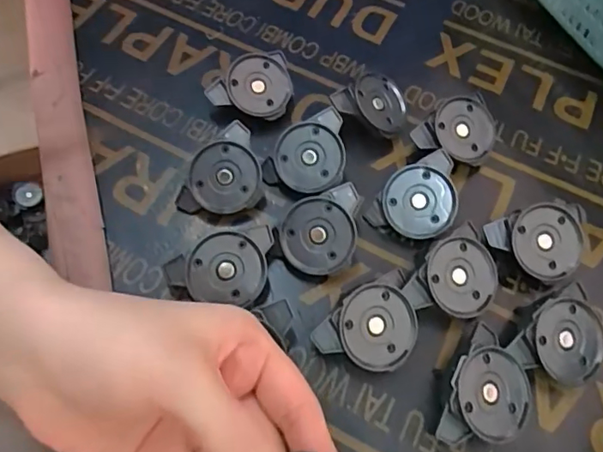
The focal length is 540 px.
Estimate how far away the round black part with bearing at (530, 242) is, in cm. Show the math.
Edge pixels: (483, 236), (586, 236)
True size ~ 6.0 cm
Size in the image = 586 - 483 = 103 px
Depth = focal length * true size / size in the image = 540 * 6.0 / 103 = 31.5 cm
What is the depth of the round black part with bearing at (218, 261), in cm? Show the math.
Edge pixels: (163, 267), (268, 267)
True size ~ 5.8 cm
Size in the image = 268 - 163 = 105 px
Depth = focal length * true size / size in the image = 540 * 5.8 / 105 = 29.8 cm
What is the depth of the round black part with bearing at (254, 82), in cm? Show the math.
Edge pixels: (205, 89), (293, 89)
True size ~ 5.9 cm
Size in the image = 293 - 205 = 88 px
Depth = focal length * true size / size in the image = 540 * 5.9 / 88 = 36.2 cm
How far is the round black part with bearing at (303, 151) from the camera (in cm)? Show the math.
Edge pixels: (321, 111), (321, 193)
True size ~ 5.1 cm
Size in the image = 193 - 111 = 82 px
Depth = focal length * true size / size in the image = 540 * 5.1 / 82 = 33.6 cm
